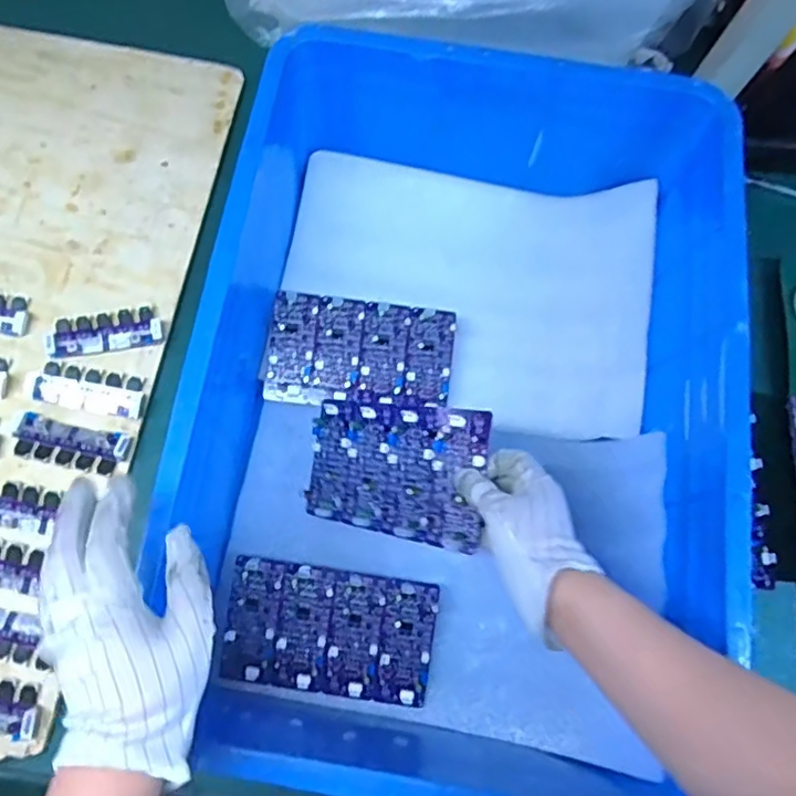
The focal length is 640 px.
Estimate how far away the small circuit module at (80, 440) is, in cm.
66.6
